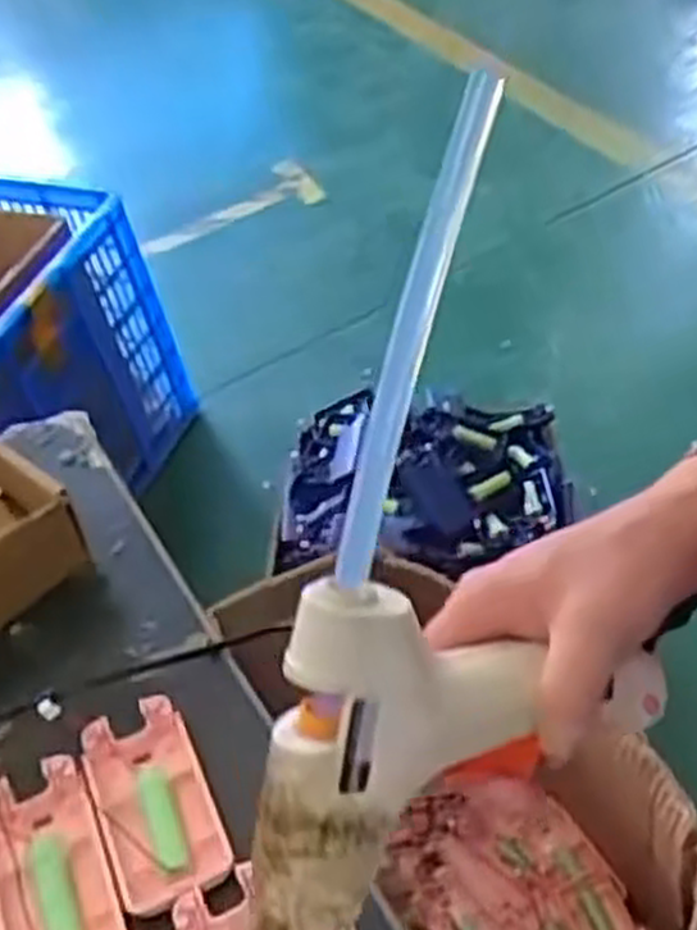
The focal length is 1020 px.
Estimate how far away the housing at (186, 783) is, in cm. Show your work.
Edges: (98, 718), (169, 908)
Actual size ≈ 8.7 cm
Size in the image = sqrt((169 - 98)^2 + (908 - 718)^2) = 203 px
Distance from the camera = focal length * actual size / size in the image = 1020 * 8.7 / 203 = 43.7 cm
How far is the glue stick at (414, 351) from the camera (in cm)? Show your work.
Edges: (486, 69), (342, 587)
Actual size ≈ 17.4 cm
Size in the image = sqrt((486 - 342)^2 + (587 - 69)^2) = 538 px
Distance from the camera = focal length * actual size / size in the image = 1020 * 17.4 / 538 = 33.0 cm
